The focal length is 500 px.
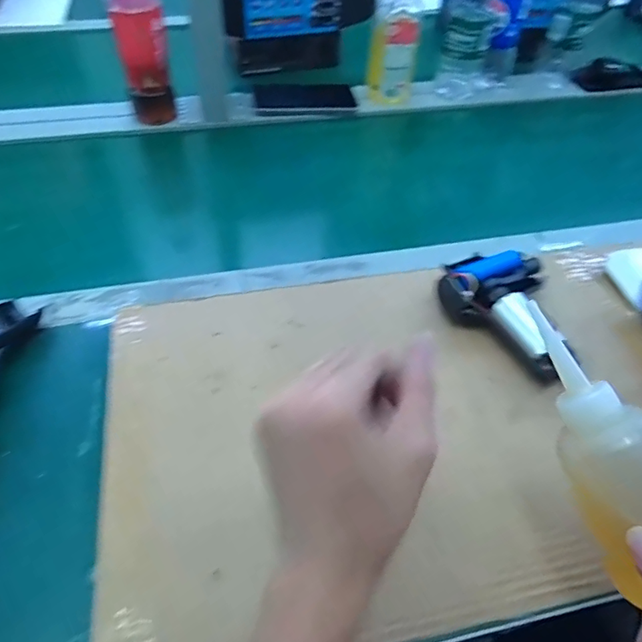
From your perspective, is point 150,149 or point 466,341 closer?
point 466,341

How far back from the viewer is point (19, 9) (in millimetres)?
933

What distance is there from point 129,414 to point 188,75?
0.50 m

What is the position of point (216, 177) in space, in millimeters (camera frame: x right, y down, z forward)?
(-172, -237, 789)

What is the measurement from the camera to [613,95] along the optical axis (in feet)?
2.75

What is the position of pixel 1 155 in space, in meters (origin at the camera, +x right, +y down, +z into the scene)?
(-0.433, -0.225, 0.639)

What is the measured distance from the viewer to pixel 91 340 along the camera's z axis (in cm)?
43.8

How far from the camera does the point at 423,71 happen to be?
0.78 metres

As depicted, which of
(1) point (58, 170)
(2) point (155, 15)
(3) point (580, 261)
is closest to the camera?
(3) point (580, 261)

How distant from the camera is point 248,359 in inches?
16.52

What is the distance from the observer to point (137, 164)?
2.372ft

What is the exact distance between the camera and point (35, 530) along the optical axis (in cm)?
34.1

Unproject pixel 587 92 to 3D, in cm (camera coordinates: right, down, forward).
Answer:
(44.4, -38.5, 82.5)

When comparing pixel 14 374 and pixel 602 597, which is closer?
pixel 602 597

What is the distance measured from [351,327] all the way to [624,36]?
1116 millimetres

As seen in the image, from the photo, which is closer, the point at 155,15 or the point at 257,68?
the point at 155,15

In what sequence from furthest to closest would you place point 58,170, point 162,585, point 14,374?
point 58,170 → point 14,374 → point 162,585

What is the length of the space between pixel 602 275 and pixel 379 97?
0.43 metres

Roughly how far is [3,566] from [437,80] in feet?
2.66

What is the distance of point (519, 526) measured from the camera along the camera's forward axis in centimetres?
36.8

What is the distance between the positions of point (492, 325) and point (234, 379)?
23.1 cm

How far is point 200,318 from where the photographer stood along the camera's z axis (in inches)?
17.86

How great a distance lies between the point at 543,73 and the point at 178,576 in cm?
88.0
